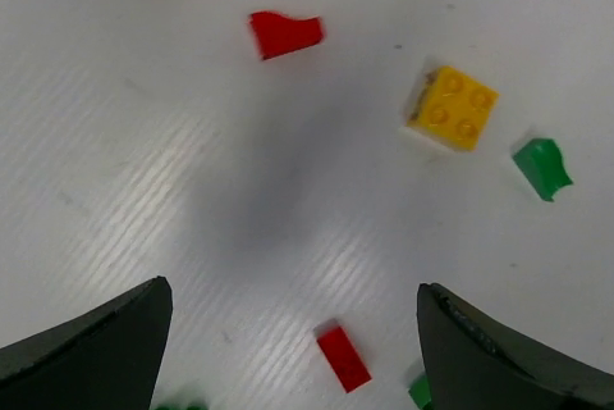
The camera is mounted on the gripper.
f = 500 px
If the red two-by-two brick at (347, 364) is moved to line up with the still gripper, must that move be to the right? (Y/N) -> N.
Is it true that advancing the gripper 0.74 in would make its fingertips overshoot the red two-by-two brick at (347, 364)? (Y/N) -> N.
